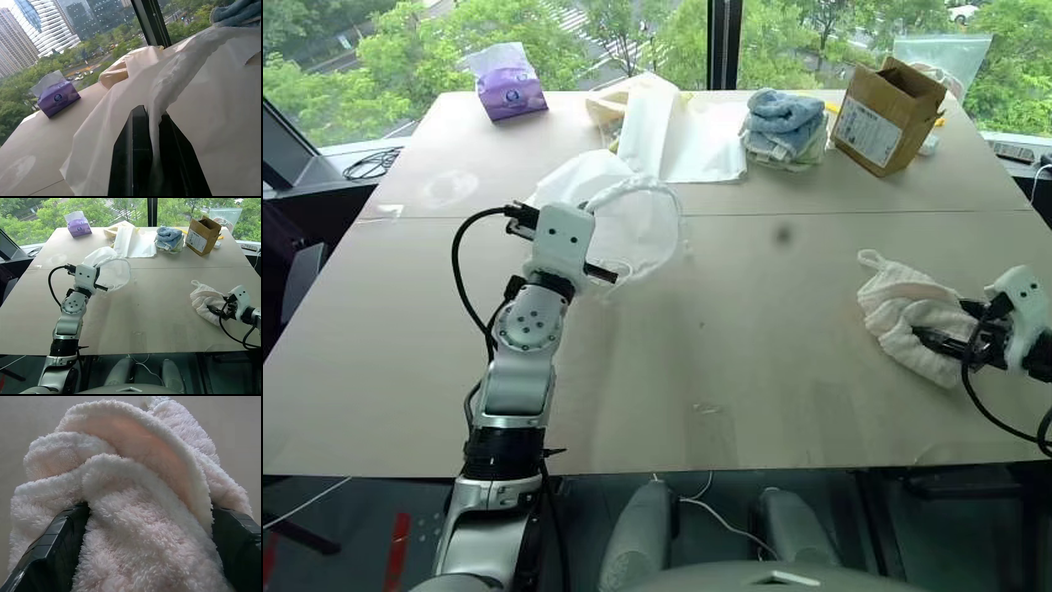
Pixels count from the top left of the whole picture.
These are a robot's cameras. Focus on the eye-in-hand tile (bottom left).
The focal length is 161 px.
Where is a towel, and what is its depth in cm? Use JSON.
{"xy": [135, 498], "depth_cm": 7.4}
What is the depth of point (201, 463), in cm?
8.0
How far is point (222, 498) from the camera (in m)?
0.081
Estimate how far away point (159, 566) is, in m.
0.059
